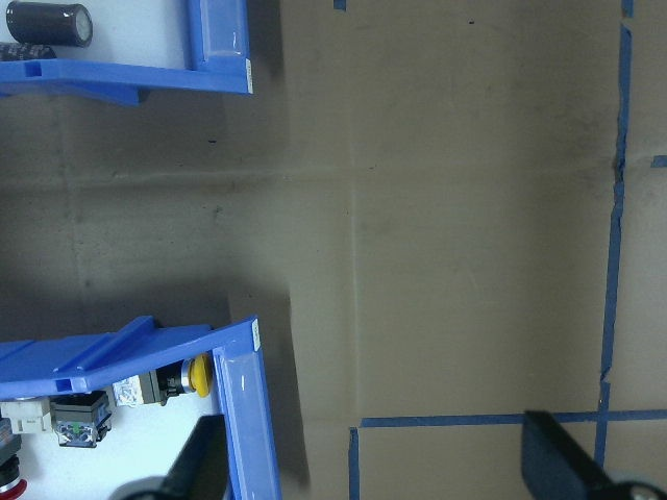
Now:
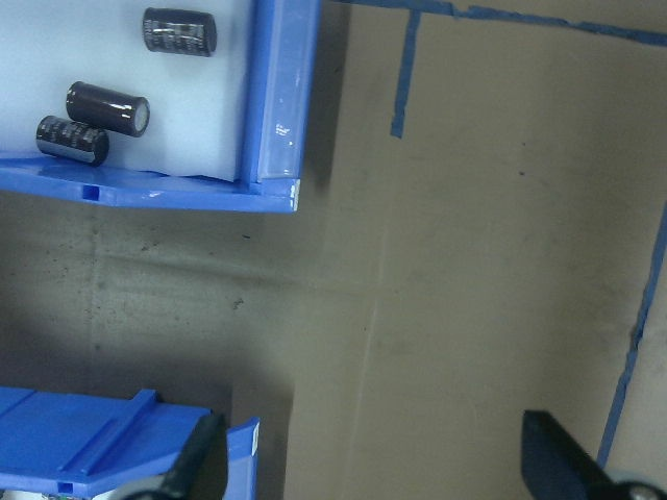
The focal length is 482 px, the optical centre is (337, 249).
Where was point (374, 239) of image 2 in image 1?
[338, 118]
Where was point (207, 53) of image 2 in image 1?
out of view
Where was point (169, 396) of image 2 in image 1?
[167, 320]
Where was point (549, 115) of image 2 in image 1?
out of view
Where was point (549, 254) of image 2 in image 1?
[515, 99]
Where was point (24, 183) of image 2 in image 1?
out of view
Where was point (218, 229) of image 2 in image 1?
[183, 139]
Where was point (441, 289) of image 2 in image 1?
[414, 156]
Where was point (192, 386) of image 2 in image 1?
[188, 306]
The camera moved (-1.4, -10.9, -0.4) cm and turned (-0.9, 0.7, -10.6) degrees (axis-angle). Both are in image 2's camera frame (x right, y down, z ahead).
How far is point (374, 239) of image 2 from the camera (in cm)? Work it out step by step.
In image 1: (338, 118)
Lens distortion: small
Without the rotation = (338, 118) rotated by (0.9, -0.7, 10.6) degrees = (357, 112)
Shift in y = 112 - 239 = -127 px
Pixels from centre = 112 - 249 = -137 px
Depth = (focal length × move down - pixels from centre × move ahead) / shift = (482 × (-10.9) - (-137) × (-0.4)) / (-127) = (-5253.8 - 54.8) / (-127) = -5308.6 / (-127) = 41.8 cm
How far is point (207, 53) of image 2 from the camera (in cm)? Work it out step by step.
In image 1: out of view, so can't triangulate
Depth by eye ≈ 35.8 cm
